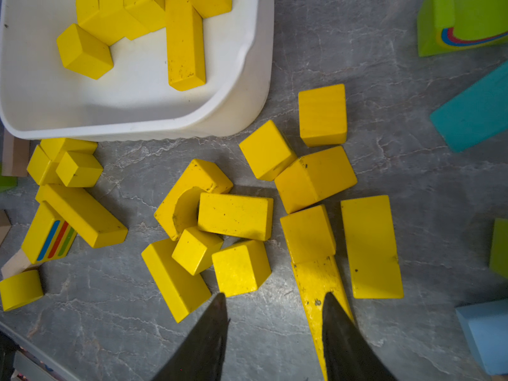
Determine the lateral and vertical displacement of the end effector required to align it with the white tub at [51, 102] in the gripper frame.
left: 22.0 centimeters; up: 6.2 centimeters
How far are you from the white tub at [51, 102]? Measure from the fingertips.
27.8 centimeters
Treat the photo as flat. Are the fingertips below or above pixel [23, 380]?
above
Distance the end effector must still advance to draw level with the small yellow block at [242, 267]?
4.6 centimeters
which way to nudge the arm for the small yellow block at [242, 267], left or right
left
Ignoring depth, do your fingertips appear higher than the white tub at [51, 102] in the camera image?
no
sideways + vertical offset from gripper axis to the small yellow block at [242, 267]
left: 2.2 centimeters; down: 2.6 centimeters
